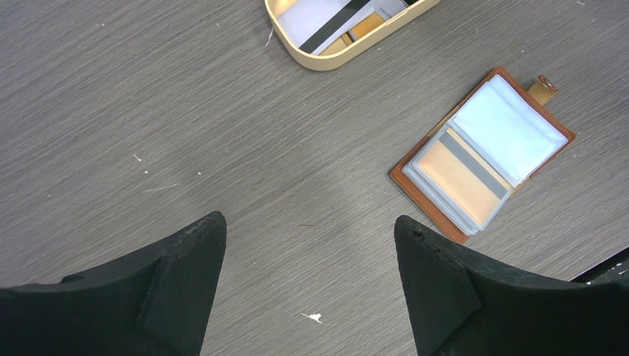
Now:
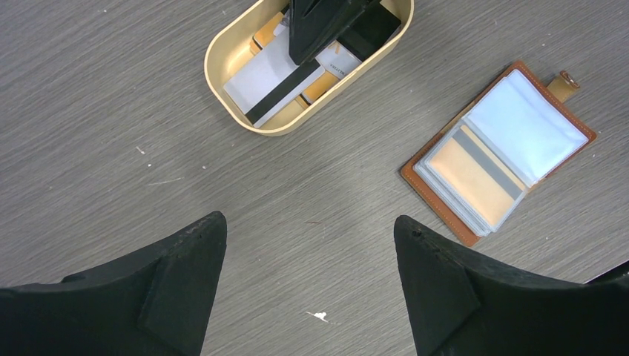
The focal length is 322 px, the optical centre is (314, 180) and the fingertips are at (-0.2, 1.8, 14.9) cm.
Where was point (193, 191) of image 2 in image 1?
[189, 197]
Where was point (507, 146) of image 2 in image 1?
[492, 148]
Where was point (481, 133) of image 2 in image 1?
[466, 136]
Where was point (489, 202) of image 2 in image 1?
[476, 201]
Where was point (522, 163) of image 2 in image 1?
[506, 164]
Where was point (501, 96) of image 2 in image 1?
[484, 100]
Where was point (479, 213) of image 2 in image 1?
[467, 213]
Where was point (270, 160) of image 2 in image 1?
[263, 165]
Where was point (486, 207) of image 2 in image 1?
[473, 206]
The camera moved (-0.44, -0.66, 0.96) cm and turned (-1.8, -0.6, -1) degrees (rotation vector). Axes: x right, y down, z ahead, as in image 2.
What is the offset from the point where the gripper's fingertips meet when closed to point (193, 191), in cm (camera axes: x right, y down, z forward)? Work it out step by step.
In image 1: (189, 197)
Lens distortion: small
With the camera's turn undone = (189, 197) rotated by (1.8, 0.6, 1) degrees = (193, 185)
Disparity in y = 185 - 191 = -6 px, too small to triangulate
Depth by eye: about 32.1 cm
Right of the camera = (x - centre x) * depth / focal length = (193 - 314) * 32.1 / 322 = -12.1 cm
Down from the camera = (y - centre y) * depth / focal length = (191 - 180) * 32.1 / 322 = 1.1 cm
Offset = (right, down, depth) - fingertips = (-12.1, 1.1, 32.1) - (-0.2, 1.8, 14.9) = (-11.9, -0.7, 17.2) cm
Between the fingers? no
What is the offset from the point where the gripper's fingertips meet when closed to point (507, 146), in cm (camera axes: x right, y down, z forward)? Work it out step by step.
In image 1: (492, 148)
Lens distortion: small
With the camera's turn undone = (492, 148) rotated by (1.8, 0.6, 1) degrees = (498, 141)
Disparity in x = 498 - 507 = -9 px, too small to triangulate
Depth by eye: about 30.1 cm
Right of the camera: about 18.3 cm
Down from the camera: about -3.2 cm
Offset = (right, down, depth) - fingertips = (18.3, -3.2, 30.1) - (-0.2, 1.8, 14.9) = (18.5, -5.0, 15.2) cm
Between the fingers? no
